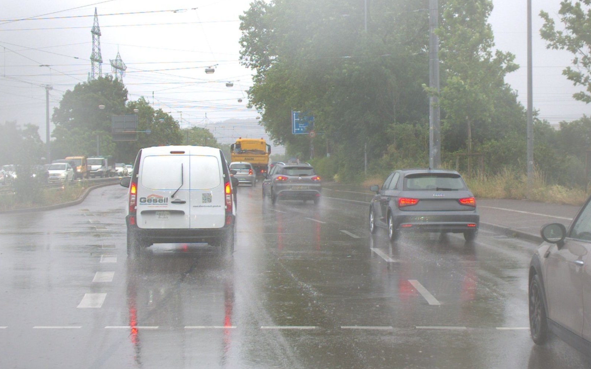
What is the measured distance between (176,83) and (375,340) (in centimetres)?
943

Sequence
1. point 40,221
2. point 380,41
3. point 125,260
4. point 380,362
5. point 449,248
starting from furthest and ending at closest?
point 380,41 > point 40,221 > point 449,248 > point 125,260 > point 380,362

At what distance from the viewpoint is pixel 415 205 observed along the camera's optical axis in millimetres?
23191

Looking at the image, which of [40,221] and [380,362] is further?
[40,221]

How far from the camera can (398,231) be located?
2496cm

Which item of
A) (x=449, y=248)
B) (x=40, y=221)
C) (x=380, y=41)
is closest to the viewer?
(x=449, y=248)

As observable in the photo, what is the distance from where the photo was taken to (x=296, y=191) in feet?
140

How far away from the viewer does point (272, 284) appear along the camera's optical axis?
16.1 m

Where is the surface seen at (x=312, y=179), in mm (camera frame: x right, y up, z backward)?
(586, 174, -42816)

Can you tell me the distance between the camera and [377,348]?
35.1 ft

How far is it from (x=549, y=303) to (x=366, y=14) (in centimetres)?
5857

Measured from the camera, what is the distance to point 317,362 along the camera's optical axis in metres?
9.86

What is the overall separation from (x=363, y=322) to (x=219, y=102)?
8.08 meters

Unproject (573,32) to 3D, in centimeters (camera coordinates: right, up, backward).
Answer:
(813, 442, -3694)

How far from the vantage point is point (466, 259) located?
2314 cm

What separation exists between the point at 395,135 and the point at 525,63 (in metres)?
15.7

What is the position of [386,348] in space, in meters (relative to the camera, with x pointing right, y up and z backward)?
(0.77, -1.38, -10.68)

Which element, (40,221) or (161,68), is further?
(40,221)

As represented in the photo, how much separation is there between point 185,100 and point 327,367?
34.7 ft

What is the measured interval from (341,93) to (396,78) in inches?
130

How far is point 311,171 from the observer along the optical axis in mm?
42944

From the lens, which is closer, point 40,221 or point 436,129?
point 40,221

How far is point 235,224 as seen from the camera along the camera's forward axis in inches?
776
